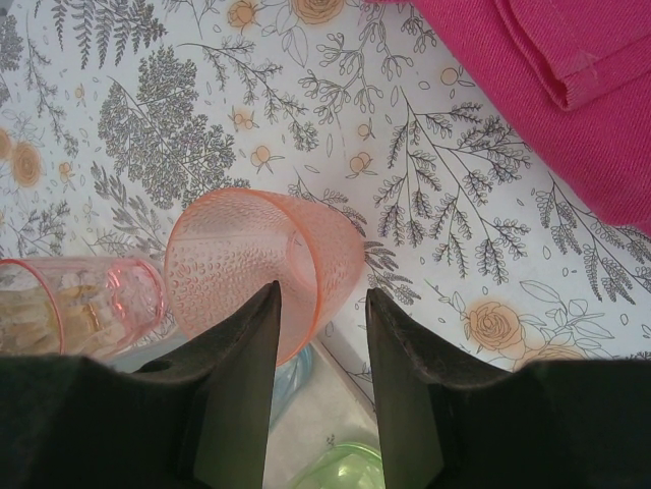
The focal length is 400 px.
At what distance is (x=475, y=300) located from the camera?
0.732 feet

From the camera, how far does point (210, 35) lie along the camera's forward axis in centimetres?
27.3

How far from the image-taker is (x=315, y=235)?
0.160 m

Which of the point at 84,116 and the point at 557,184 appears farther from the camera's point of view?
the point at 84,116

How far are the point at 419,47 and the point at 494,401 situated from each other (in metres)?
0.221

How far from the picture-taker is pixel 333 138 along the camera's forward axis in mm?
246

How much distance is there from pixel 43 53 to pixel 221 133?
0.652 ft

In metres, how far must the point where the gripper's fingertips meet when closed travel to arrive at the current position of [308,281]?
0.109

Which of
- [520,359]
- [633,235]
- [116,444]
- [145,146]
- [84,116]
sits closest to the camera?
[116,444]

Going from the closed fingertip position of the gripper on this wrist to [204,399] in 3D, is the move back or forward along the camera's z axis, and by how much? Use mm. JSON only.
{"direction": "back", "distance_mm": 92}

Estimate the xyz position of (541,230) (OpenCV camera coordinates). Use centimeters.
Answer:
(11.2, -0.6, 20.7)

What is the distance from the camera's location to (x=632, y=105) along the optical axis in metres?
0.167

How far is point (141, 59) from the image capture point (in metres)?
0.297

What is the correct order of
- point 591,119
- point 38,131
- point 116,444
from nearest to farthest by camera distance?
point 116,444, point 591,119, point 38,131

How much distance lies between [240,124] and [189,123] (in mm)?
44

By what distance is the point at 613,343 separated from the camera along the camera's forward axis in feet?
0.654

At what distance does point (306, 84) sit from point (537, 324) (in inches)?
7.60

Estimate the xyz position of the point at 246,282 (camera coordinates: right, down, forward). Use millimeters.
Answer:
(-45, 22, 222)

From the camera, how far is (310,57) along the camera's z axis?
0.246 m

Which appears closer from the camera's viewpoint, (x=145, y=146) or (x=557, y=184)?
(x=557, y=184)

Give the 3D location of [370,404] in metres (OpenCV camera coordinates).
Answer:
(0.027, 0.102, 0.252)

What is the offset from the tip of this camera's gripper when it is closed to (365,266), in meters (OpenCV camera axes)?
(0.025, -0.005, 0.096)

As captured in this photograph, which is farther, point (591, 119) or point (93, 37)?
point (93, 37)

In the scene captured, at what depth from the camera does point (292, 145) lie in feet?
0.842

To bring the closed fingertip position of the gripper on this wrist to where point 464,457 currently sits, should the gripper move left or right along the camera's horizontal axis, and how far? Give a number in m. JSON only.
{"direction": "right", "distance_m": 0.020}

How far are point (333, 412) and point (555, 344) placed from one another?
0.139 metres
